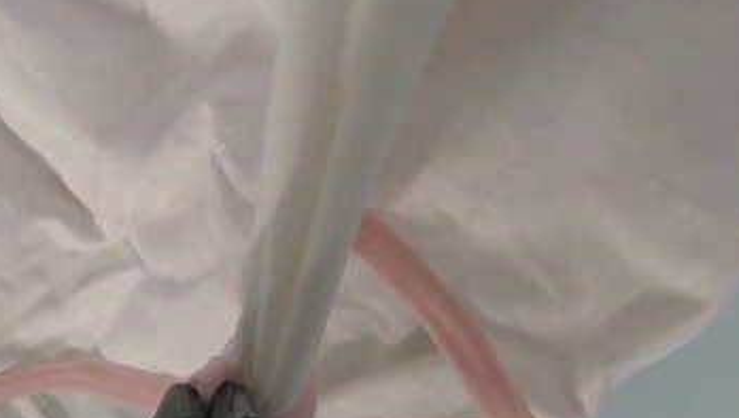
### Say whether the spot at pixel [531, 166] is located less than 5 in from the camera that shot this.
No.

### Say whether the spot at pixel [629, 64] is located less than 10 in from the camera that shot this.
Yes.

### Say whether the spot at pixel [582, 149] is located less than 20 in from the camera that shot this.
Yes.

